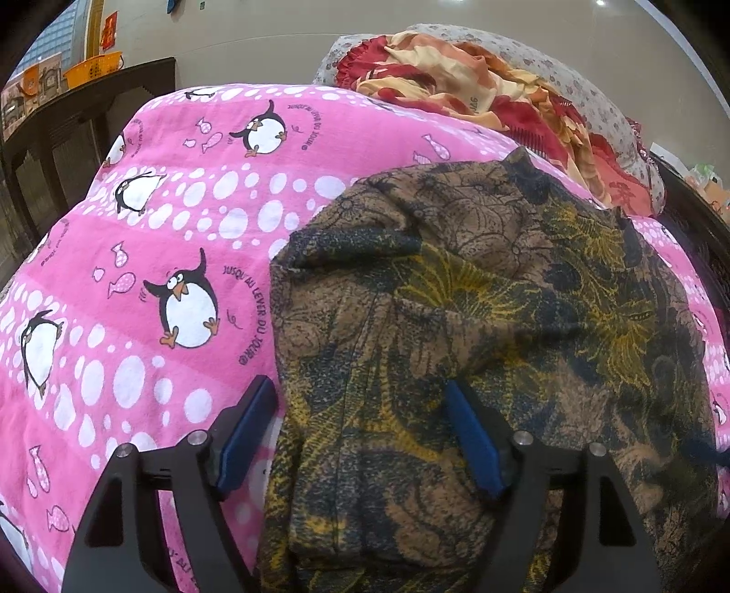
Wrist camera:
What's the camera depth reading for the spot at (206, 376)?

around 10.3 centimetres

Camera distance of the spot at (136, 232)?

around 13.5 centimetres

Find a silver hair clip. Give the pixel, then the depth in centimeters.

no silver hair clip in view

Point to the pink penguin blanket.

(160, 255)

